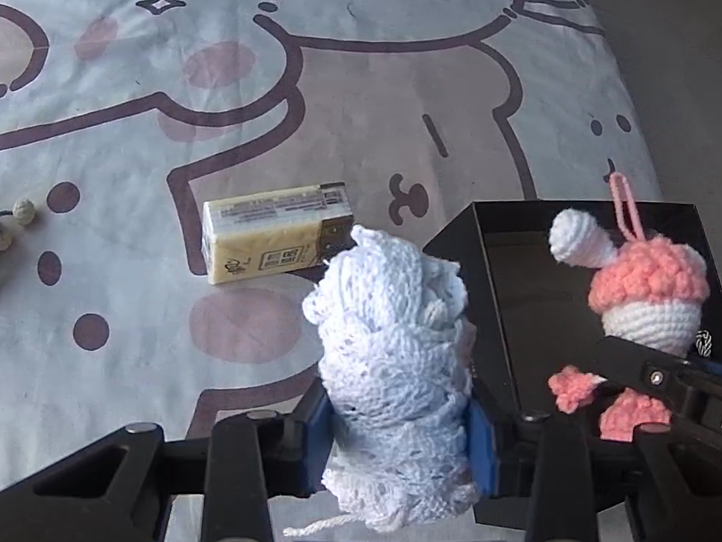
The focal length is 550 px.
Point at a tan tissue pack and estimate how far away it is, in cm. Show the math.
Position in the image: (291, 229)
Edges: (203, 244), (352, 217)
Size in pixels = √((352 - 203)² + (244 - 217)²) = 151 px
Actual size ≈ 7.6 cm
Distance from the camera = focal length · actual size / size in pixels = 550 · 7.6 / 151 = 27.7 cm
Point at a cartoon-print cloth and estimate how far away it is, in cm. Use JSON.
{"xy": [123, 38], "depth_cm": 32.9}
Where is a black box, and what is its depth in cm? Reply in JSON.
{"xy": [530, 312], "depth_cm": 36.2}
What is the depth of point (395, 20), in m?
0.419
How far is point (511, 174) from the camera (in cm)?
40.0
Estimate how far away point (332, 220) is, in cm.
27.7
